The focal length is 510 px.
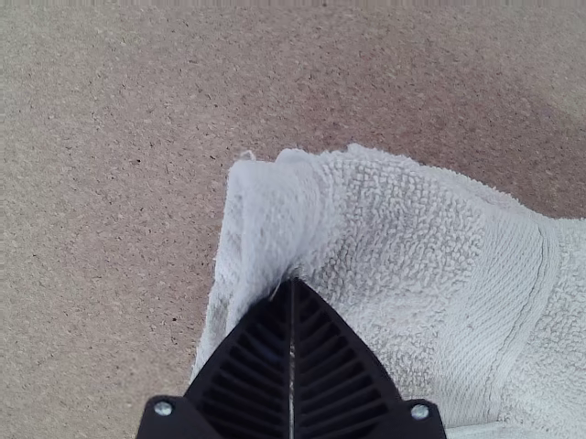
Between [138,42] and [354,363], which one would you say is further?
[138,42]

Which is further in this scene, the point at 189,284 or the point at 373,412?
the point at 189,284

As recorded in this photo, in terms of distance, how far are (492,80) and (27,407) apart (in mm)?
215

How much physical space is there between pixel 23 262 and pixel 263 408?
0.105 metres

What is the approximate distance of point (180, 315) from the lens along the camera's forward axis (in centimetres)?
15.9

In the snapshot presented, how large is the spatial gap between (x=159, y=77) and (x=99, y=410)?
0.387 ft

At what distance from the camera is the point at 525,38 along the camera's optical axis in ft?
0.573

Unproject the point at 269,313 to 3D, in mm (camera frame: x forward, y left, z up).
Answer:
(129, 8, -21)

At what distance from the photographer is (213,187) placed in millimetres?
161

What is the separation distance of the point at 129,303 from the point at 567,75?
0.194 meters

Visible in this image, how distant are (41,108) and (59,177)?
0.028 m

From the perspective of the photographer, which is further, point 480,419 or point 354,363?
point 480,419

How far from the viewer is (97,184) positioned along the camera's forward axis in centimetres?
15.6

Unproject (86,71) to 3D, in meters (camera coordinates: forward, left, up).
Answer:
(0.156, 0.075, 0.056)

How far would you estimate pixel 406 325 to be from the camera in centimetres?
15.2

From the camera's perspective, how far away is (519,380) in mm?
155

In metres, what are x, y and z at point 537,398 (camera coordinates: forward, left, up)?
(0.154, -0.086, -0.061)

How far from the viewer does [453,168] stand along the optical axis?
171 mm

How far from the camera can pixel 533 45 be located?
17.5cm

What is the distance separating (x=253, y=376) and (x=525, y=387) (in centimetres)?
10.4

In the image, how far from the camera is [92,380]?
0.506 ft
